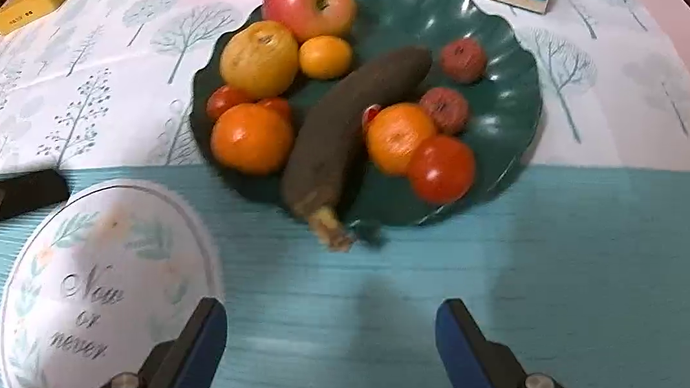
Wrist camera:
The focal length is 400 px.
- If a zoomed-in crop is centered on the tomato at (442, 172) and I want it on the red apple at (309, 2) instead, which way do I slide the crop, right or left?
- Left.
- Is it wrong to say that the red apple sits left of the tomato at (442, 172) from the camera's point of view?
- No.
- A caption banner slides in from one edge of the photo. From which edge, bottom or top, must it come to cover the tomato at (442, 172) before the red apple?
- Bottom.
